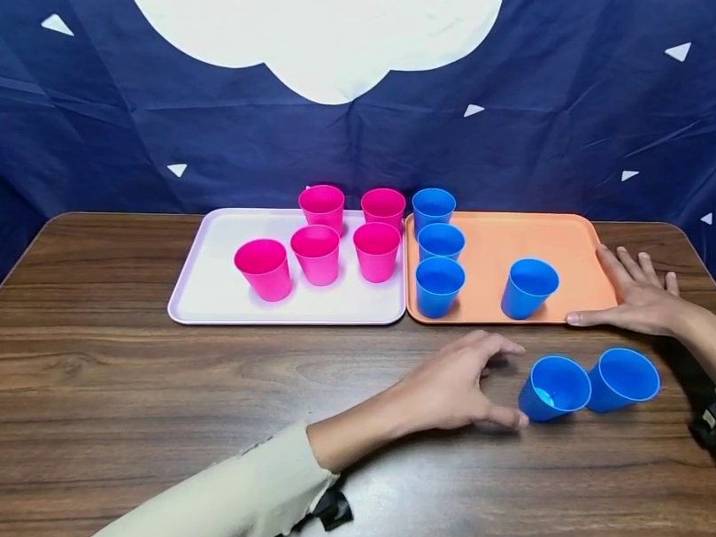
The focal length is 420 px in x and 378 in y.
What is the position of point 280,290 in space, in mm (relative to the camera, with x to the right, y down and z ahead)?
(-99, 30, 557)

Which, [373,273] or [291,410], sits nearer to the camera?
[291,410]

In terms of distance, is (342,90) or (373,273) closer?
(342,90)

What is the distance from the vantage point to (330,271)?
0.579 meters

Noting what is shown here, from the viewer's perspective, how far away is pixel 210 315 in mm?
566

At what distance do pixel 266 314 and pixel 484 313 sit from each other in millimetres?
291

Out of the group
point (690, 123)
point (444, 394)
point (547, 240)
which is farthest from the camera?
point (547, 240)

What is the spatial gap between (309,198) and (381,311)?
19.6 cm

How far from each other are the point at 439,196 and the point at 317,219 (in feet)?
0.574

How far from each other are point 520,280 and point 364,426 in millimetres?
262

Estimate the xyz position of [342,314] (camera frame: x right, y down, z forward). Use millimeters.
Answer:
(-19, 67, 560)

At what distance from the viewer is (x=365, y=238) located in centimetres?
52.8

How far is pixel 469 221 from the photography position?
67.5 centimetres

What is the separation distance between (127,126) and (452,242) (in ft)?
1.412

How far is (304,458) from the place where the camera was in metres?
0.362

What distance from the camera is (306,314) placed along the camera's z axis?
56.5 cm

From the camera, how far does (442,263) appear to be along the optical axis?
51.0 cm

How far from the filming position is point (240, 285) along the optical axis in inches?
23.26

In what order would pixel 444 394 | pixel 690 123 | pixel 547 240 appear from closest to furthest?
pixel 444 394 < pixel 690 123 < pixel 547 240

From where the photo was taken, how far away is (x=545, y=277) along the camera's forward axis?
486mm

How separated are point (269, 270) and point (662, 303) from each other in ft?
1.579

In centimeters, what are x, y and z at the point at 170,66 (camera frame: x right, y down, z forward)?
(-20.5, -24.6, 47.6)

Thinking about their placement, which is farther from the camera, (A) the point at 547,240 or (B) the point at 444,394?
(A) the point at 547,240
